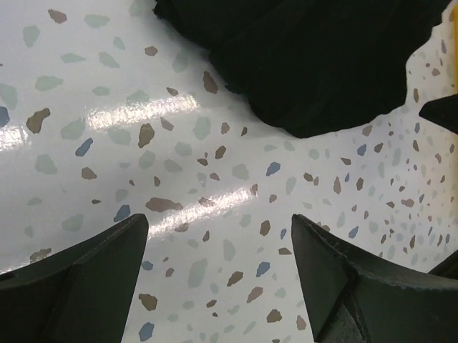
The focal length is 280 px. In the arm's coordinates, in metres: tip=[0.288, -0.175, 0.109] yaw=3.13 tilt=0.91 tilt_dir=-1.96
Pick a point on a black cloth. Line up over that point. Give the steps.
Black cloth: at (317, 66)
Spot straight below the gripper: (172, 200)
Offset right in the image ≈ 0.111 m
Offset up in the image ≈ 0.116 m
Image right, in the arm's axes = (cos(yaw), sin(yaw)) = (cos(3.13), sin(3.13)) = (-1.000, 0.012)
Image up, in the arm's axes = (-sin(yaw), cos(yaw)) = (-0.012, -1.000)
Move = offset right × image right + offset up × image up = 0.111 × (-1.000, 0.012) + 0.116 × (-0.012, -1.000) = (-0.112, -0.115) m
Target = tip + move = (0.288, -0.175) + (-0.112, -0.115) = (0.176, -0.290) m
Distance to move = √((-0.112)² + (-0.115)²) = 0.161 m
Lined up before the move (within 0.02 m)? 0.161 ≥ 0.02, so no
